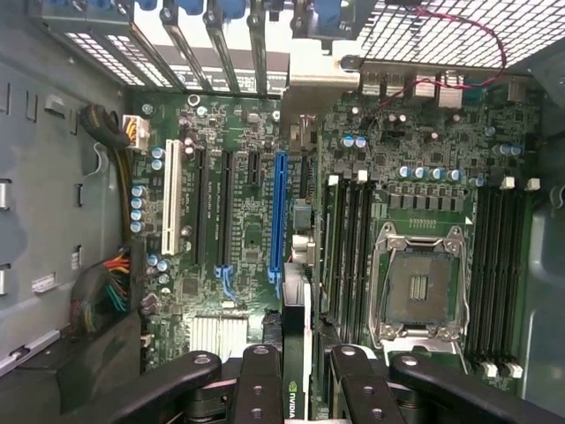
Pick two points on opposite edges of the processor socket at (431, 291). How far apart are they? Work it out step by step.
Physical size ≈ 7.9 cm
Opposite edges: (370, 291), (465, 291)
Apparent size = 465 - 370 = 95 px
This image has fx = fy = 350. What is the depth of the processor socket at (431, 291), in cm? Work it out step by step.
Depth = focal length * physical size / apparent size = 350 * 7.9 / 95 = 29.1 cm
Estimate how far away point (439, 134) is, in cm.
27.5
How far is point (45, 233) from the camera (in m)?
0.183
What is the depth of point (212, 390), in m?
0.093
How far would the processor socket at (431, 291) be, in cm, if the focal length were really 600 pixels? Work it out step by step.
Depth = focal length * physical size / apparent size = 600 * 7.9 / 95 = 49.9 cm
